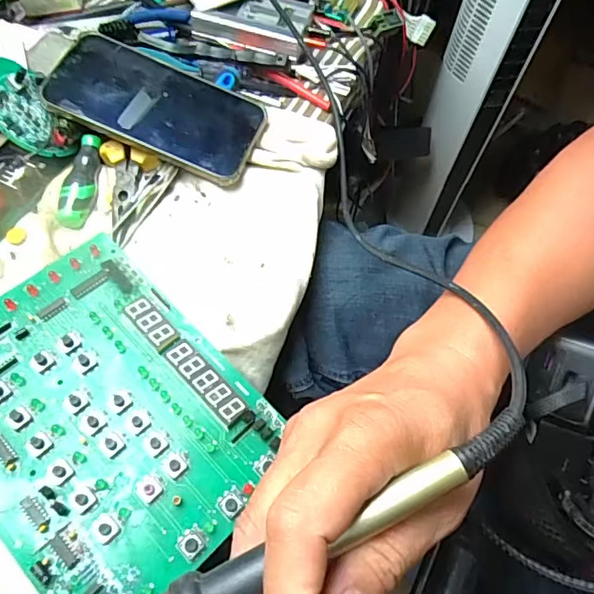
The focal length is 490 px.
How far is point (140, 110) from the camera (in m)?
0.380
